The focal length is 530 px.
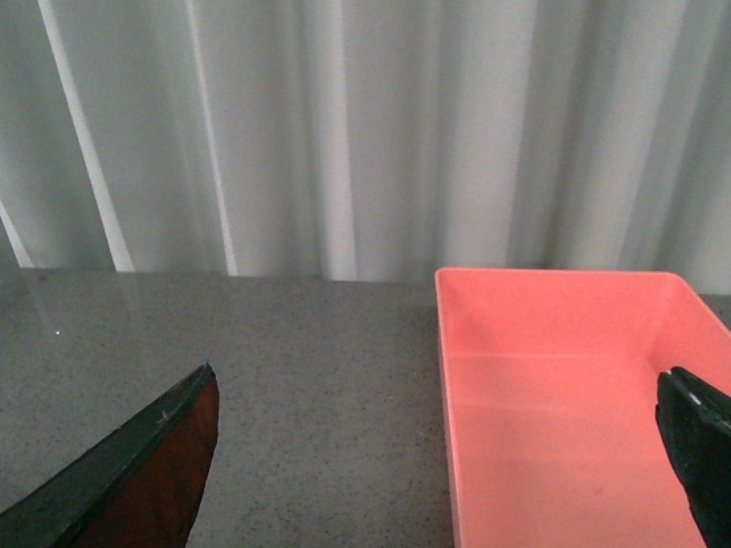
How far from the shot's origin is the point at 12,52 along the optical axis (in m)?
0.615

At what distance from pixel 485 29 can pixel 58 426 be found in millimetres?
565

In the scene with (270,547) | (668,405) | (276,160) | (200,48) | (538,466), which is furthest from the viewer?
(276,160)

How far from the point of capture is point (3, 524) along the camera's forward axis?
0.064m

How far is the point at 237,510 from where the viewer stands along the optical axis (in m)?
0.409

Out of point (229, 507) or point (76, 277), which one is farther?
point (76, 277)

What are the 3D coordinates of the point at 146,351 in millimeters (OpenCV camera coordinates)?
(-238, 84, 582)

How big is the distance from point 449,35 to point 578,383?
38.5cm

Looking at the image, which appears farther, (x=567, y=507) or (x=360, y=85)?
(x=360, y=85)

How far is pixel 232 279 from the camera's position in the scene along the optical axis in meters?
0.710

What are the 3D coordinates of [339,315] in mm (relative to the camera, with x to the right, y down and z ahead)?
(-30, 49, 632)

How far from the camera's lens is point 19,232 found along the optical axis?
718 millimetres

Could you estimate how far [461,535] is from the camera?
276mm

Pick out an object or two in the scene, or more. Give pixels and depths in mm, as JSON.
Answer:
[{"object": "empty bin", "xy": [571, 417], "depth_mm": 476}]

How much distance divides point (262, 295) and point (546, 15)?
0.456 m

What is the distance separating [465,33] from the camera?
544 millimetres

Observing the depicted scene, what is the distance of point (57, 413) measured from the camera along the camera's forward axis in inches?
19.94

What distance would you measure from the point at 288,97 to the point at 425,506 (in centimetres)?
46.7
